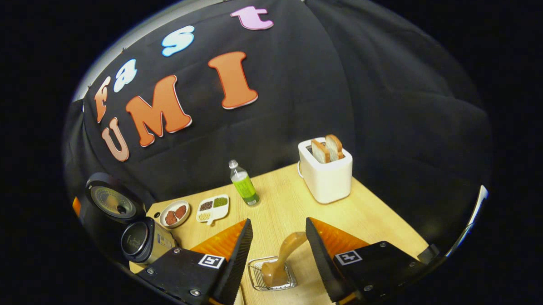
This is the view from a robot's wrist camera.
* **relative depth point <184, 91> wrt the pale wooden table located at <383, 225>:** 26.9 centimeters
* **nearer item, point <173, 80> vs point <331, 156>:** point <331, 156>
* **camera depth of point <330, 198>:** 39.5 centimeters
* **sensor-to-point <300, 104> distance:** 64.7 centimeters
* **nearest pick (point <160, 212>, point <323, 214>):** point <323, 214>
* **3D dist point <173, 80> to the pale wooden table located at <383, 225>:** 100.3 centimeters
* **point <300, 104> to point <323, 214> dist:** 54.4 centimeters
